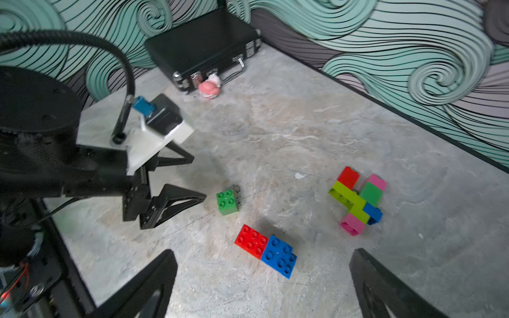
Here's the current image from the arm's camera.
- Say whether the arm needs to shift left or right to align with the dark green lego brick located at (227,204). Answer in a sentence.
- To grasp the dark green lego brick located at (227,204), the jaws have to slide left.
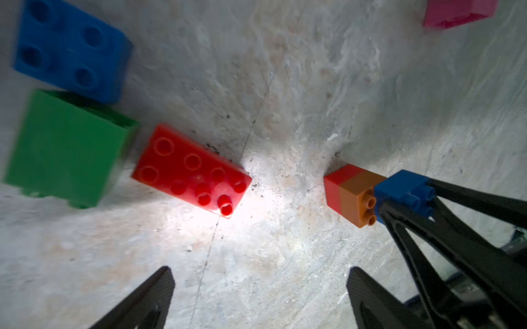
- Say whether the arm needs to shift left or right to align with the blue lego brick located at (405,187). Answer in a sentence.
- To grasp the blue lego brick located at (405,187), the jaws have to slide right.
